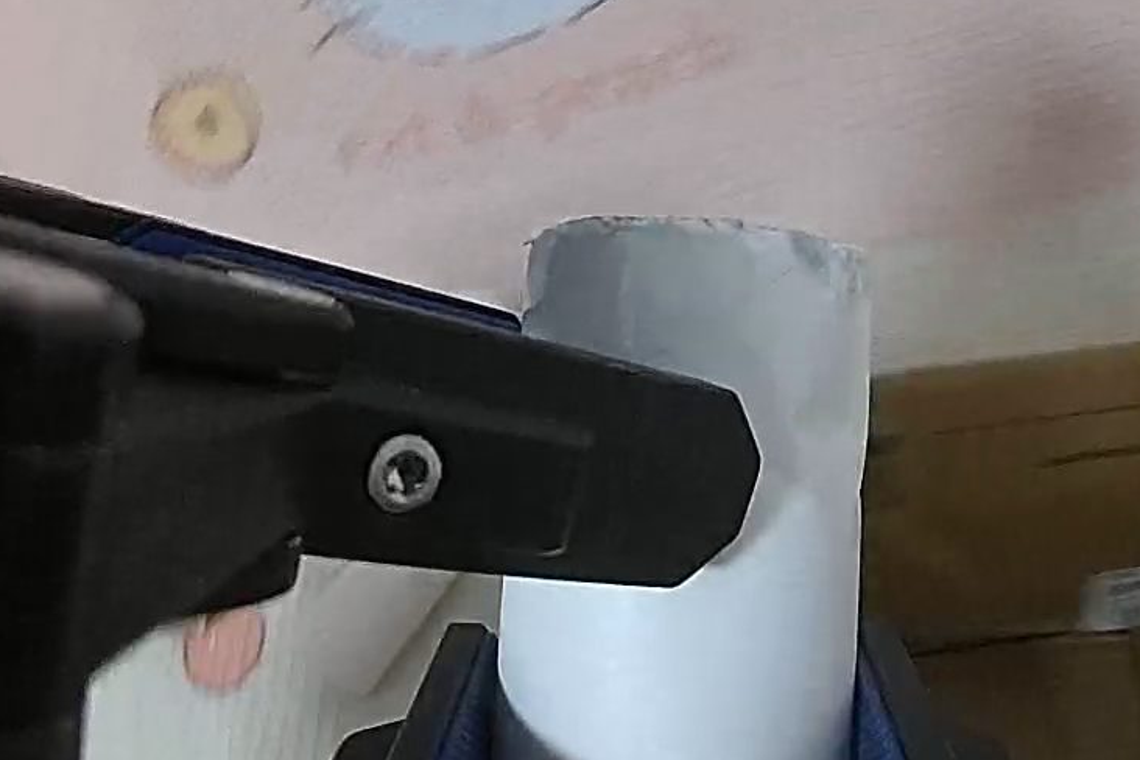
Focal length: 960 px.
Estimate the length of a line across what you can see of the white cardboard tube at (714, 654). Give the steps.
Actual size: about 3.9 cm
Opposite edges: (501, 641), (854, 664)
Size in the image = sqrt((854 - 501)^2 + (664 - 641)^2) = 354 px
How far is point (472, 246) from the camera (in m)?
0.441
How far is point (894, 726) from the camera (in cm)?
9.4
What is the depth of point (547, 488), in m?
0.076
